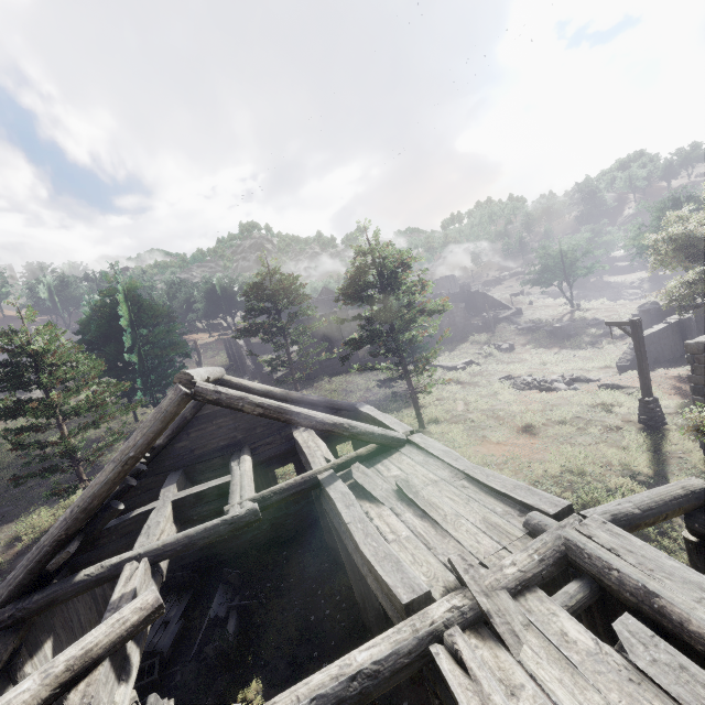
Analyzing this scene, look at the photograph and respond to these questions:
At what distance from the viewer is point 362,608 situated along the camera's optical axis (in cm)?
904

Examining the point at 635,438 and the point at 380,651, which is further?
the point at 635,438

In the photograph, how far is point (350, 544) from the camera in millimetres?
6289

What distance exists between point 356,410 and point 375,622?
20.7 ft

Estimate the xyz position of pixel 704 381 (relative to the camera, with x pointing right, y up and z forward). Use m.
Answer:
(12.21, -1.01, 12.23)

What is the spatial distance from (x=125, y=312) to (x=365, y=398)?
683 inches

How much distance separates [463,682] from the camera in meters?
3.31

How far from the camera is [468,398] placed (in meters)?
22.8

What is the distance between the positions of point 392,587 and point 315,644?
6.89 metres

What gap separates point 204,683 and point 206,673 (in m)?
0.21

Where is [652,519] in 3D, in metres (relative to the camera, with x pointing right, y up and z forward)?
(4.22, -2.35, 4.96)

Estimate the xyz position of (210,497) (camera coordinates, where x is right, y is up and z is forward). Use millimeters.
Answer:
(-3793, -3881, 9445)

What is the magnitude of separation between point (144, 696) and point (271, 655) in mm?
3035

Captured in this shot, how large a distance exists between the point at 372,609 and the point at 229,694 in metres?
3.67

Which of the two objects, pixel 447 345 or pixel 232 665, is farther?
pixel 447 345

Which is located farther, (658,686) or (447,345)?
(447,345)

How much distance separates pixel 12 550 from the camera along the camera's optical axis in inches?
592

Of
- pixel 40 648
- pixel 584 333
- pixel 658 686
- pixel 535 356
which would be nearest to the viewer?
pixel 658 686

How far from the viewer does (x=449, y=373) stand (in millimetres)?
30469

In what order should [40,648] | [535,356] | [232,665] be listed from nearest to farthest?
[40,648] < [232,665] < [535,356]

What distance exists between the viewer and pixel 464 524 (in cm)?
547

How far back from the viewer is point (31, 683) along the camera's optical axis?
421cm

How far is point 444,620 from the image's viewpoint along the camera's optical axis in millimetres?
3951
